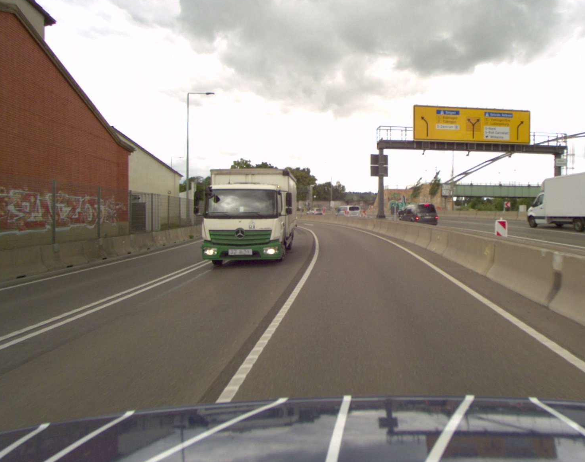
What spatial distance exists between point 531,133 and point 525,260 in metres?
23.8

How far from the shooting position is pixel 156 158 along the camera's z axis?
120ft

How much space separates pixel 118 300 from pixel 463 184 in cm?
6496

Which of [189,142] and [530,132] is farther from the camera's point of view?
[189,142]

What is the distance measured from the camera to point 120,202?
71.9 feet

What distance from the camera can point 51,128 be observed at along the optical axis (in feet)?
52.5

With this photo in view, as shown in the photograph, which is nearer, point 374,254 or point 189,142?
point 374,254

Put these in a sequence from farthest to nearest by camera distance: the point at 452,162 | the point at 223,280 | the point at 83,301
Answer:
the point at 452,162 > the point at 223,280 > the point at 83,301

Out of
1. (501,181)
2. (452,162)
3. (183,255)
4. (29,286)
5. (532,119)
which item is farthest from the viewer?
(501,181)

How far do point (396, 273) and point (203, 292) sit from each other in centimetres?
451

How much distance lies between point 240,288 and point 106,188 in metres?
14.9

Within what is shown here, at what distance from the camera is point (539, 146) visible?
24064 millimetres

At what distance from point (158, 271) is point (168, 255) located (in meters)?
5.26

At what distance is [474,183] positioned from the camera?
61867 millimetres

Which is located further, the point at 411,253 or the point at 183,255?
the point at 183,255

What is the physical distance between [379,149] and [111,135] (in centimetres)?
1617

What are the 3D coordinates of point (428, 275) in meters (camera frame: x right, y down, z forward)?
(3.28, 1.05, 8.21)

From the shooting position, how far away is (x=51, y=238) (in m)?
16.2

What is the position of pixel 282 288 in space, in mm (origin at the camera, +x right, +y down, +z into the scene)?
(-117, 1270, 8242)

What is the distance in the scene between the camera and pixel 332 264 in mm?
11326

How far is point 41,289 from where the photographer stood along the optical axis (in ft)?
33.6

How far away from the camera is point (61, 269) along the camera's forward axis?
13220 mm

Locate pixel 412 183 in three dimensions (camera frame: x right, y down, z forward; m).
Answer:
(21.90, -8.43, 61.81)
